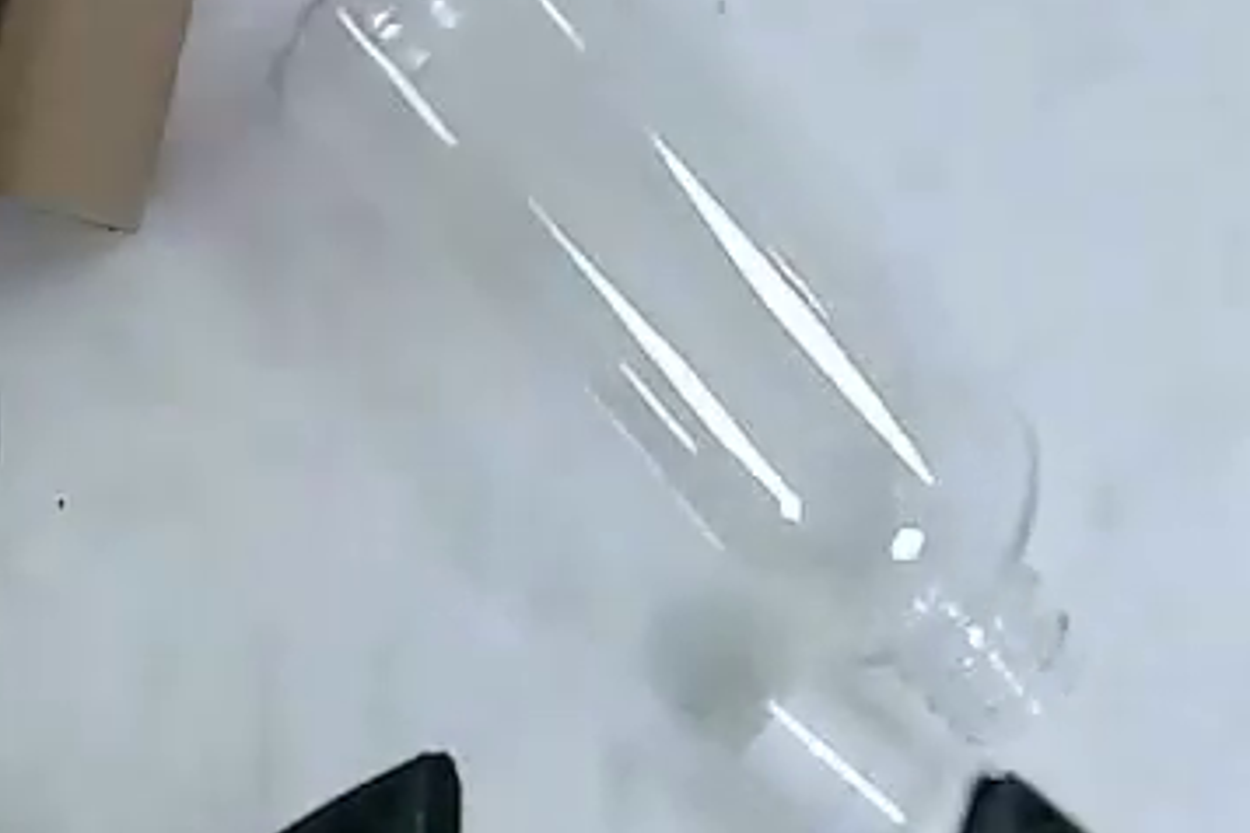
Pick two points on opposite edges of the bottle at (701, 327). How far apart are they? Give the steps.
True size ≈ 5.0 cm
Endpoints: (528, 475), (827, 220)
Size in the image = √((827 - 528)² + (475 - 220)²) = 393 px
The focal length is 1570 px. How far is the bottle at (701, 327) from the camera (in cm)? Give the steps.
Distance from the camera = focal length × true size / size in the image = 1570 × 5.0 / 393 = 20.0 cm
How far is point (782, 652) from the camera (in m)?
0.210
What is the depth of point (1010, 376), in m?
0.203
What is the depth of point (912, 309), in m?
0.202
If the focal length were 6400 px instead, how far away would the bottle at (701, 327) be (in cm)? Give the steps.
Distance from the camera = focal length × true size / size in the image = 6400 × 5.0 / 393 = 81.4 cm
